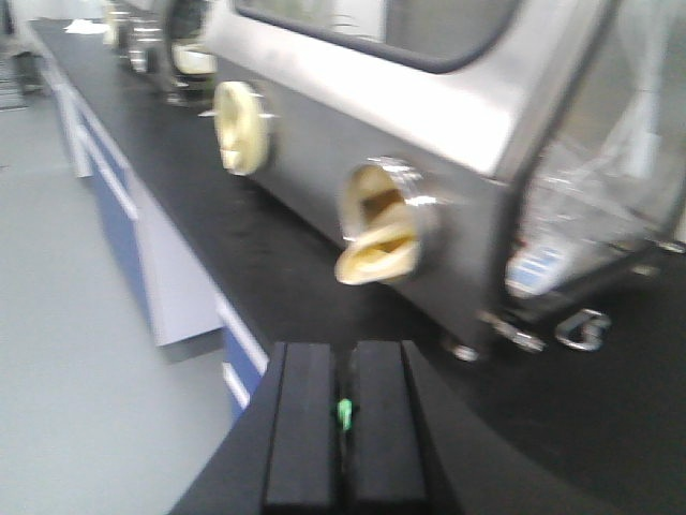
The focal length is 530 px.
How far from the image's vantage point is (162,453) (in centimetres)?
132.2

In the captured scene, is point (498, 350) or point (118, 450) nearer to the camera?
point (498, 350)

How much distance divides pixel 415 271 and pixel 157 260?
40.56 inches

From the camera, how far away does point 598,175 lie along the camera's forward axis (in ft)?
2.15

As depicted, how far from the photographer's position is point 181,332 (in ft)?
5.14

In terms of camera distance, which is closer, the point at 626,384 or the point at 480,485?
the point at 480,485

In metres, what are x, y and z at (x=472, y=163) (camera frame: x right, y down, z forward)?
(0.115, -0.068, 0.473)

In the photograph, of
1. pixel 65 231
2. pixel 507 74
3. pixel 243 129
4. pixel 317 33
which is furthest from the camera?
pixel 65 231

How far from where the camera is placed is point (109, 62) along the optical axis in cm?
181.5

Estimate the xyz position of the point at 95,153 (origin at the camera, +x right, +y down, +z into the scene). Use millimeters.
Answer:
(-780, -270, 1684)

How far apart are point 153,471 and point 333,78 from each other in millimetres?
1084

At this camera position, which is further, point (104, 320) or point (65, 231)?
point (65, 231)

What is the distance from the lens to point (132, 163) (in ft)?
3.46

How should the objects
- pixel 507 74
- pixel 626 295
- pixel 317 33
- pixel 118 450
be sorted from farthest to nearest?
pixel 118 450 > pixel 626 295 > pixel 317 33 > pixel 507 74

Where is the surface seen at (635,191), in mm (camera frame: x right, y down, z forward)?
(382, -63, 697)

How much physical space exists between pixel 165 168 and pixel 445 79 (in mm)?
691

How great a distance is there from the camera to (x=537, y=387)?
567 mm

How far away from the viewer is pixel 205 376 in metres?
1.56

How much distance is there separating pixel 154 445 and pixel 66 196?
166.7 cm

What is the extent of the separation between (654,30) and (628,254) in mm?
285

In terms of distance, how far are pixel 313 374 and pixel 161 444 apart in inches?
55.51

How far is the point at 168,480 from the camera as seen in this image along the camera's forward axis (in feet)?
4.13

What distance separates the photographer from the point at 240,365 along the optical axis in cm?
78.2
